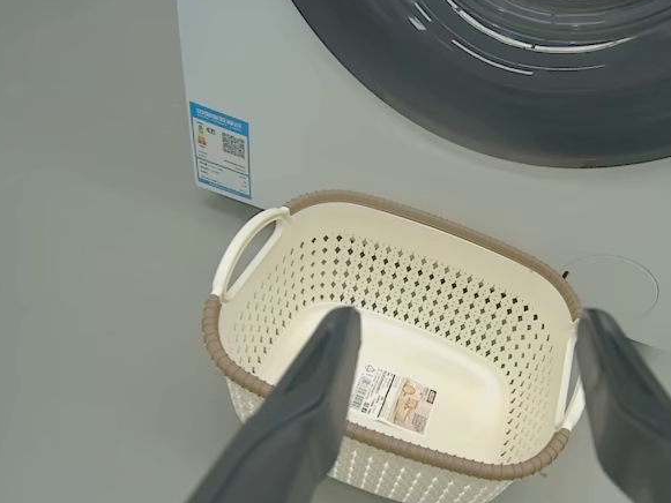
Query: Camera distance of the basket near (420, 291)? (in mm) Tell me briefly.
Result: The distance from the camera to the basket near (420, 291) is 589 mm.
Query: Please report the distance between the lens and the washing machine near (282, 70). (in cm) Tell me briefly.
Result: The estimated depth of the washing machine near (282, 70) from the camera is 54.7 cm.
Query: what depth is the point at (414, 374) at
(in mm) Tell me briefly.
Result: The point at (414, 374) has a depth from the camera of 577 mm.
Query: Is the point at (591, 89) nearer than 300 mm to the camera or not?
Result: No
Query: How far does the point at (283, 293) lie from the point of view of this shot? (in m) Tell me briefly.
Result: The distance between the lens and the point at (283, 293) is 0.572 m.
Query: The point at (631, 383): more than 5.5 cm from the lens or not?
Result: Yes
